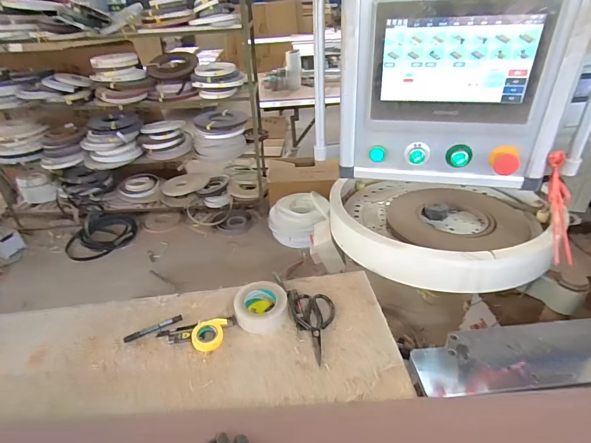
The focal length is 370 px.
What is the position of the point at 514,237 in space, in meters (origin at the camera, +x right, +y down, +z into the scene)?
(0.633, 0.046, 1.055)

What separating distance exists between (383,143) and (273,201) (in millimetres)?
2314

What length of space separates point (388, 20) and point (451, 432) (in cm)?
66.4

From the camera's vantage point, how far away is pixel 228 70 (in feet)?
7.888

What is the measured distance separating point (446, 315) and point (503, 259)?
137.3 cm

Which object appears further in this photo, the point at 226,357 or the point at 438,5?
the point at 226,357

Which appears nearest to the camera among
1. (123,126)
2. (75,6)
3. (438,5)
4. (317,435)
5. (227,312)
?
(438,5)

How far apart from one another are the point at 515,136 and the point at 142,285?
2.411 meters

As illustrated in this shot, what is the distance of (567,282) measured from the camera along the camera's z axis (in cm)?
93.7

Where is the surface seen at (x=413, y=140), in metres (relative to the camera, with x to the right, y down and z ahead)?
(0.219, -0.150, 0.678)

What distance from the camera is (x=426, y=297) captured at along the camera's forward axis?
2175 mm

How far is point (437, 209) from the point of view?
1167mm

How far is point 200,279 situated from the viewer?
2541mm

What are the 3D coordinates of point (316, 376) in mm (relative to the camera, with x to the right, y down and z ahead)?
(42, 308, 724)

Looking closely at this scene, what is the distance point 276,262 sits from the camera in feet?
8.644

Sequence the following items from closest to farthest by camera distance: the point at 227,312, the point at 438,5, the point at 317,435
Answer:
the point at 438,5 < the point at 317,435 < the point at 227,312

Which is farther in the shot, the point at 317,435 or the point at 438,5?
the point at 317,435

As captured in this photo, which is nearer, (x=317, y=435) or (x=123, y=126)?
(x=317, y=435)

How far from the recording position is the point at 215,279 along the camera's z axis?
2.525m

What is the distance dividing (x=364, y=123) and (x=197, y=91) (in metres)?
2.135

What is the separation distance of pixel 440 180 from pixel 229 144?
225.8 centimetres

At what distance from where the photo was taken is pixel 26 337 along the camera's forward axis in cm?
89.2

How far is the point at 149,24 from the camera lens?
7.483 feet
